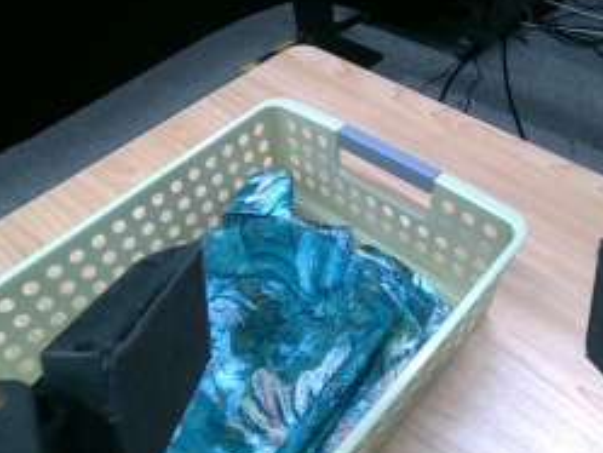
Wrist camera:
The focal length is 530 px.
The spot at pixel (362,282) from the spot at pixel (35,272), distance?
[A] 108 millimetres [B] 187 millimetres [C] 552 millimetres [D] 321 millimetres
[B]
how far away is the spot at pixel (35,272) from the camera in this shot
[A] 512 millimetres [B] 312 millimetres
[B]
What's the camera depth reading for the spot at pixel (175,88)?
[A] 3479 millimetres [B] 1695 millimetres
[B]
Which is further off, the spot at pixel (398,219) or the spot at pixel (248,340)?
[A] the spot at pixel (248,340) [B] the spot at pixel (398,219)
[B]
